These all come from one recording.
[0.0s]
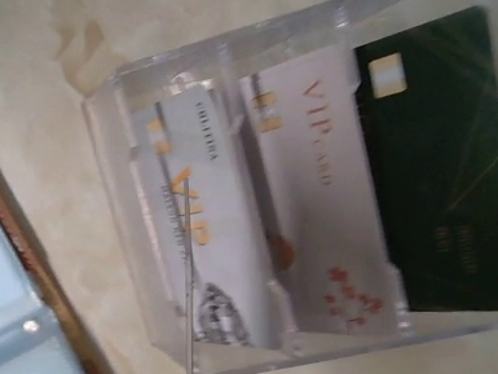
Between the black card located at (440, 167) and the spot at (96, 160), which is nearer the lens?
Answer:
black card located at (440, 167)
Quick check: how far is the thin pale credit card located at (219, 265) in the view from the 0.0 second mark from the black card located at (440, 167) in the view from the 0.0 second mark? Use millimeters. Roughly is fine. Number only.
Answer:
74
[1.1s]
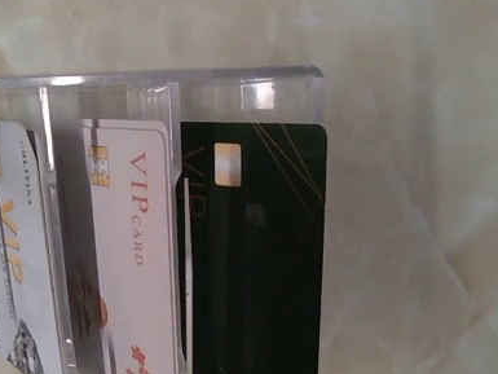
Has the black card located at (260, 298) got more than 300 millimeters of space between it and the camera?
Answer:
No.
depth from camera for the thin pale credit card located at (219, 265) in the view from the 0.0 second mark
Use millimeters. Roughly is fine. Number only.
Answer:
169
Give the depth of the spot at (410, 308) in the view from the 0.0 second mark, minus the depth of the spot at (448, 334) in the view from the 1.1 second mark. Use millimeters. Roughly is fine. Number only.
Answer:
-35
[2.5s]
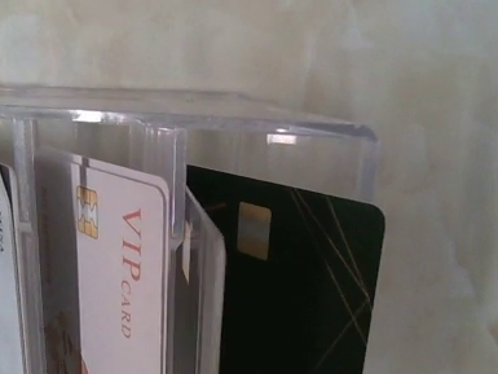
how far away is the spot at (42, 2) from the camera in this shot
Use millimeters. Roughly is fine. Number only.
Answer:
141
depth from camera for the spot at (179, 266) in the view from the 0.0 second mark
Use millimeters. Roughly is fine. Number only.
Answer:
181
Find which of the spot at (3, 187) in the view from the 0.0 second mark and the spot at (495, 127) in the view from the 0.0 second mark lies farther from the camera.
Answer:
spot at (3, 187) in the view from the 0.0 second mark
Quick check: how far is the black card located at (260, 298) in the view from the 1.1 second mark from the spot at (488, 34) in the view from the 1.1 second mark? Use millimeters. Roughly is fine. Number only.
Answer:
120
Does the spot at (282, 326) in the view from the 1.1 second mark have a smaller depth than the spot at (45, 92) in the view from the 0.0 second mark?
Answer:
Yes.
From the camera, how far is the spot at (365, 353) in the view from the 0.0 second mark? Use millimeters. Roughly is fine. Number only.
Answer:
216
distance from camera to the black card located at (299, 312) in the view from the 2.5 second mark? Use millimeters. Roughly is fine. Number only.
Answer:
97
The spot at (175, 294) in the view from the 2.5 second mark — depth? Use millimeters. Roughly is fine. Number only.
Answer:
98
